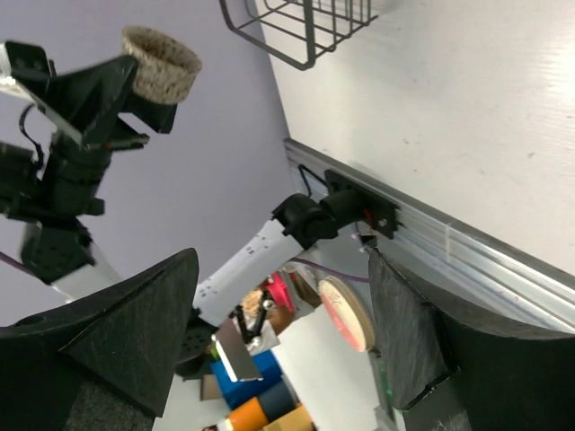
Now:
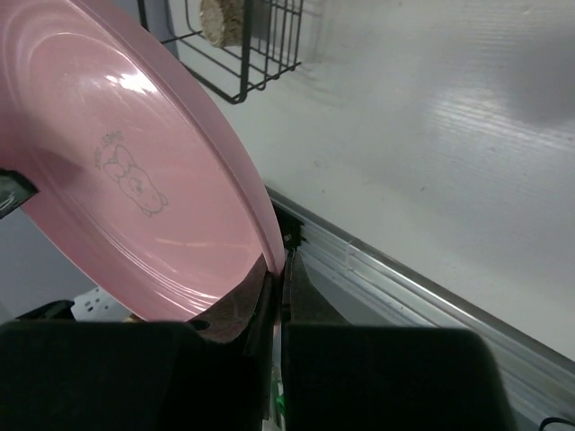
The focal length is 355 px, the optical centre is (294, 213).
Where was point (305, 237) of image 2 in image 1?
[402, 222]
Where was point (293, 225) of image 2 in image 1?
[387, 209]
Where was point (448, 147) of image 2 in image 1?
[560, 99]
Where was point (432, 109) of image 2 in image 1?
[534, 56]
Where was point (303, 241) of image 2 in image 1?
[399, 225]
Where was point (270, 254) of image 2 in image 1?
moved
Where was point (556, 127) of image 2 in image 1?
out of view
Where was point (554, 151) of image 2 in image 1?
out of view
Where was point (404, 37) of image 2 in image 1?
out of view
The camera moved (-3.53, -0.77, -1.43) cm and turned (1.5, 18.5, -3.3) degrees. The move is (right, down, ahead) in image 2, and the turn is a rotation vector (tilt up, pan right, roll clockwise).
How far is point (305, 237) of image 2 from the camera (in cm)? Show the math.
In image 1: (402, 222)
Lens distortion: small
Without the rotation = (402, 222) rotated by (-1.5, -18.5, 3.3) degrees = (283, 234)
Parallax in x = 283 - 305 = -22 px
Pixels from centre = 283 - 294 = -11 px
Depth = (focal length · move right - pixels from centre · move ahead) / parallax = (355 · (-3.53) - (-11) · (-1.43)) / (-22) = (-1253.15 - 15.73) / (-22) = -1268.88 / (-22) = 57.7 cm
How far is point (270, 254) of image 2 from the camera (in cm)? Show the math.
In image 1: it moved, so can't triangulate
Estimated depth ≈ 11.7 cm
